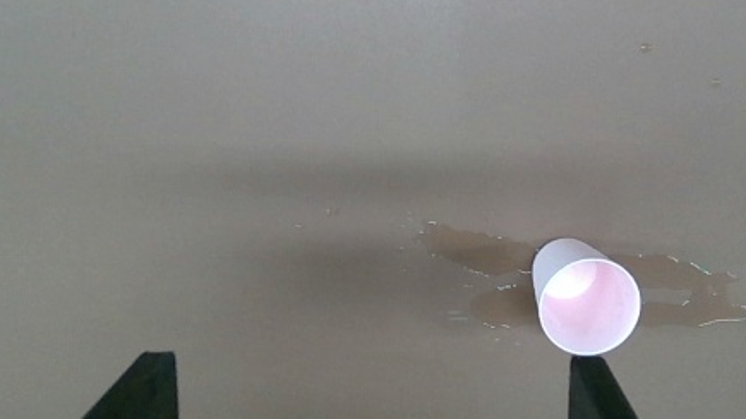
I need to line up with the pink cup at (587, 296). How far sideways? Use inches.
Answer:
right by 6.0
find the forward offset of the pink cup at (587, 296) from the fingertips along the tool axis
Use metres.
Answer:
0.387
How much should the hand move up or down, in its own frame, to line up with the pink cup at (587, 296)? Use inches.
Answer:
down by 4.8
